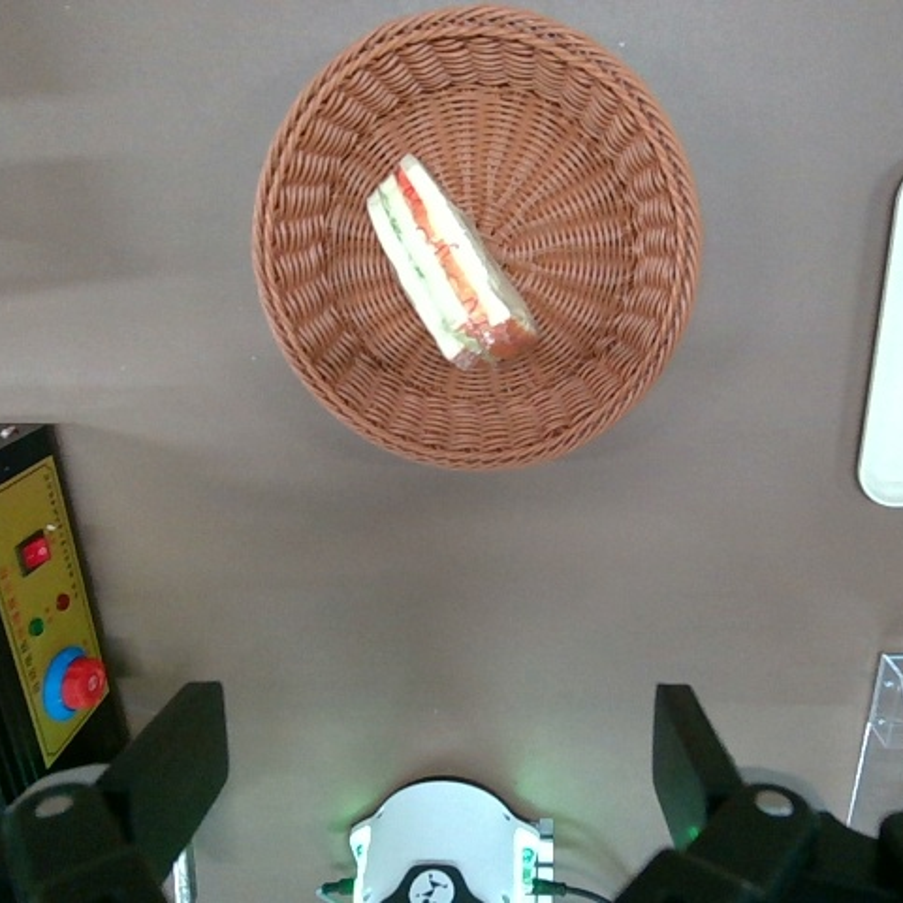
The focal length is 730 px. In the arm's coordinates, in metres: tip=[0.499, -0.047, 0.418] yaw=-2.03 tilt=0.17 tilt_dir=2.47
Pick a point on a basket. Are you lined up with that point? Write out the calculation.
Basket: pixel (529, 123)
Going straight down, the gripper lands at: (498, 357)
Offset right in the picture: about 0.023 m
Offset up in the picture: about 0.159 m
Picture right, in the arm's axes = (cos(yaw), sin(yaw)) = (cos(-2.03), sin(-2.03)) = (-0.443, -0.896)
Picture up, in the arm's axes = (-sin(yaw), cos(yaw)) = (0.896, -0.443)
Move = offset right * picture right + offset up * picture up = 0.023 * (-0.443, -0.896) + 0.159 * (0.896, -0.443) = (0.132, -0.091) m
Target = tip + move = (0.499, -0.047) + (0.132, -0.091) = (0.631, -0.138) m
Length of the move = sqrt(0.132^2 + (-0.091)^2) = 0.160 m
Lined up (within 0.02 m)? 0.160 >= 0.02, so no
